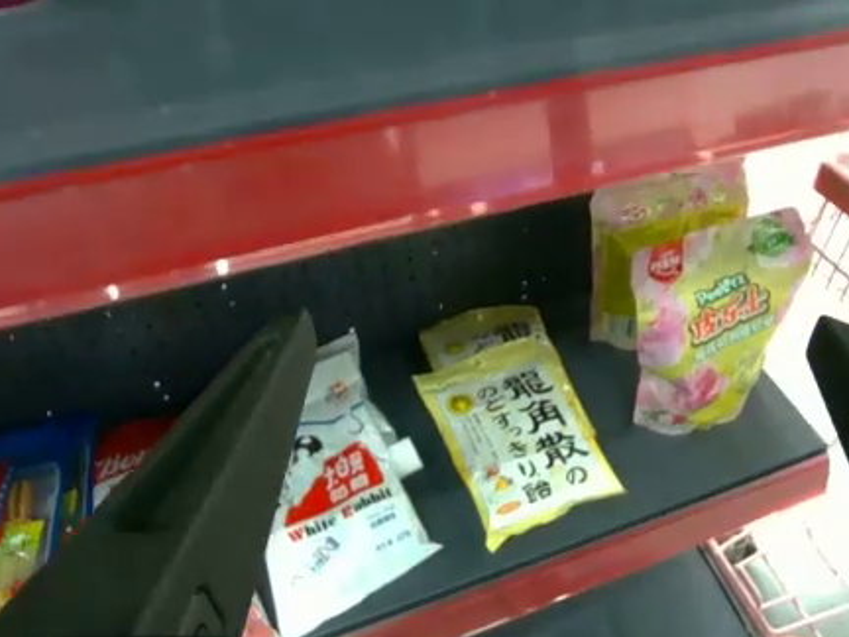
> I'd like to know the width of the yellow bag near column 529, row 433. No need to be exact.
I'd estimate 5 inches.
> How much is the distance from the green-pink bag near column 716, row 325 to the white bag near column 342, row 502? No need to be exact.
About 13 inches, straight-line.
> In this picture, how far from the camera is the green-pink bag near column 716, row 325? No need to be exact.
Approximately 21 inches.
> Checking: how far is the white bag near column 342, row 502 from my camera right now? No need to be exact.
I'd say 21 inches.
